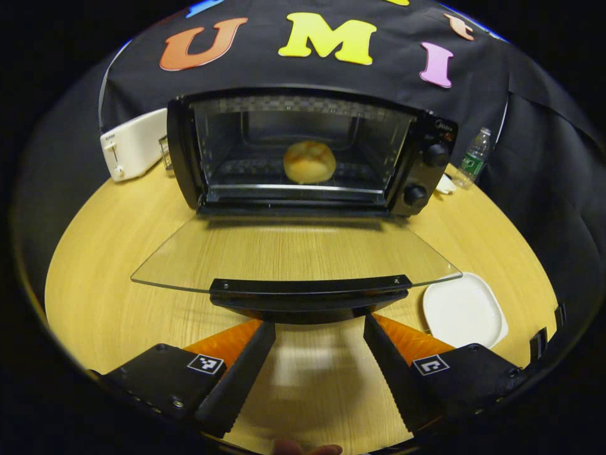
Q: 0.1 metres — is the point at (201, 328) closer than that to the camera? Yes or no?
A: no
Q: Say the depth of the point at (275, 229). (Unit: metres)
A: Depth: 0.260 metres.
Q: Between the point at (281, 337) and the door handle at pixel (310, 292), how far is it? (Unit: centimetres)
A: They're about 8.6 centimetres apart.
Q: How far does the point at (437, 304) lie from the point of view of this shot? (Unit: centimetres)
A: Around 17.3 centimetres.
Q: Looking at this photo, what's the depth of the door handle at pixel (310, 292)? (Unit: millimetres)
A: Looks like 112 millimetres.
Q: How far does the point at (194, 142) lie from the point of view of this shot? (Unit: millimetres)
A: That's 187 millimetres.
